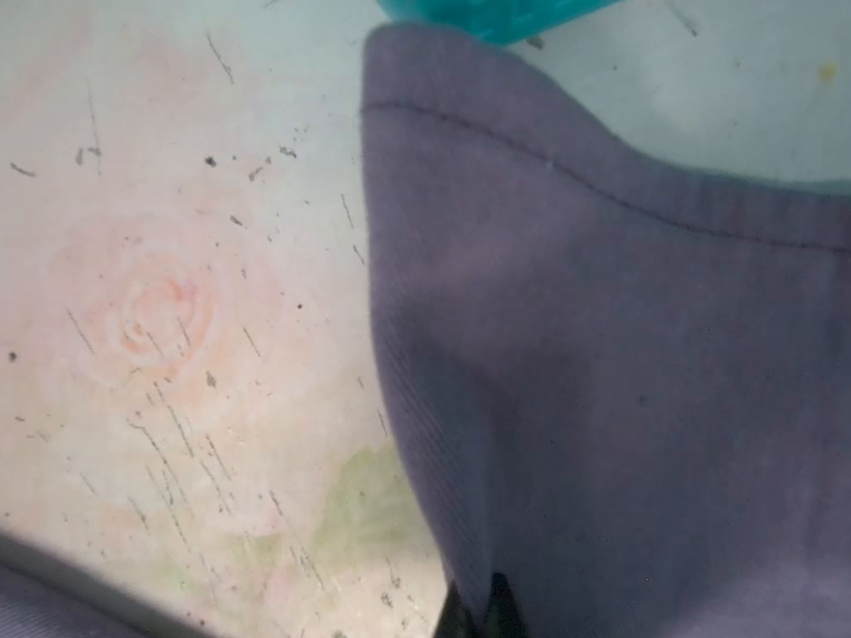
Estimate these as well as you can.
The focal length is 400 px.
> right shift needed to reach the cloth at (647, 331)? (Y/N)
Y.
> Is the cloth at (647, 331) higher or lower than the gripper's aim point in the wrist camera, and by what distance? No need to be exact.
46 mm up.
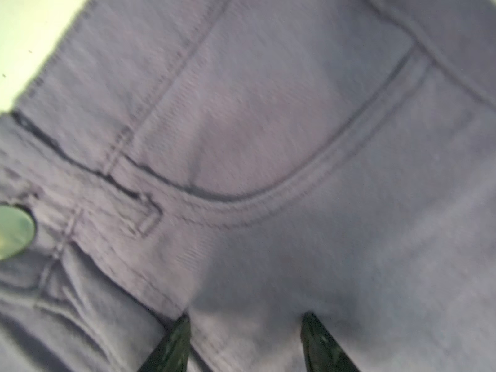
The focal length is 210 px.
> right shift needed to reach the metal button? (Y/N)
N.
> Is the cloth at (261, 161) higher or lower than the gripper's aim point in the wrist camera, and by what distance? No need to be exact.
59 mm up.
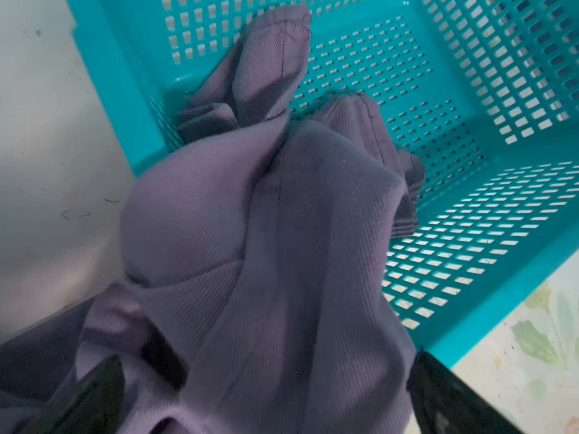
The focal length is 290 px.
> right shift needed to reach the basket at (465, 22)? (Y/N)
Y.
> Is the basket higher or lower than the gripper's aim point in the wrist camera, and by what distance? No need to be exact.
93 mm up.
